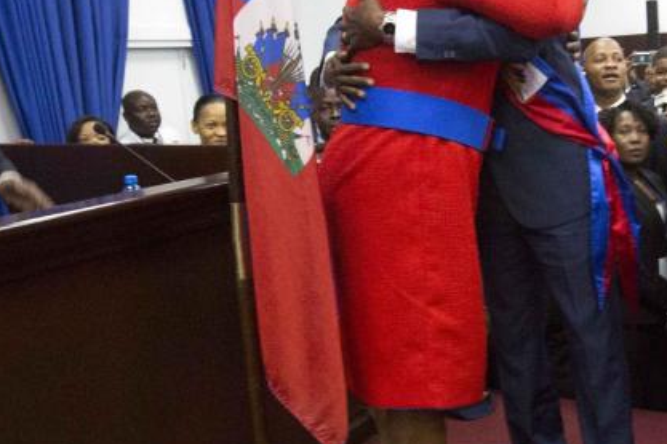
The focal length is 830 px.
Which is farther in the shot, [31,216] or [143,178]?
[143,178]

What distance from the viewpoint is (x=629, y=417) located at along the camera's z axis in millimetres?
1445

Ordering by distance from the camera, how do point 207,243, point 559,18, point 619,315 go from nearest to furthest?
point 559,18 → point 619,315 → point 207,243

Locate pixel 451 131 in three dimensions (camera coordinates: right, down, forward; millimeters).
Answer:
(194, -147, 1333)

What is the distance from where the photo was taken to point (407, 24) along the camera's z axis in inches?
50.4

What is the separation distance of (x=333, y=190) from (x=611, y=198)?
53 cm

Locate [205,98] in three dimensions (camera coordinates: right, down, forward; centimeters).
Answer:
(-51, -52, 364)

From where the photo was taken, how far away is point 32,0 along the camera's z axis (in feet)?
12.6

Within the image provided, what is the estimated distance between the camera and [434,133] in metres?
1.33

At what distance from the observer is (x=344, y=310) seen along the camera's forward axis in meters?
1.48

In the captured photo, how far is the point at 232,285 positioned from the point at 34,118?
233cm

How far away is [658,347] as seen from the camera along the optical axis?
223 cm

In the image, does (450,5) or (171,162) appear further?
(171,162)

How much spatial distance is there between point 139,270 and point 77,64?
2591mm

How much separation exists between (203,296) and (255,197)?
454 millimetres

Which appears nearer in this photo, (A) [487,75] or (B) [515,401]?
(A) [487,75]

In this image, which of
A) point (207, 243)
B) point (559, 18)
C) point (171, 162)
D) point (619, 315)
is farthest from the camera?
point (171, 162)

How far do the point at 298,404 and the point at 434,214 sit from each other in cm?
40

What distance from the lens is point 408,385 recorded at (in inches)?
54.9

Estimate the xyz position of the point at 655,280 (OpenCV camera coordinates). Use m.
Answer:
(0.87, 0.16, 2.12)

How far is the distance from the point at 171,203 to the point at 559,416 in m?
0.89

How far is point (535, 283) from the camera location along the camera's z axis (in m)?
1.54

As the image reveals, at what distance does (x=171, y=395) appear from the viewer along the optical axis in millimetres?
1745
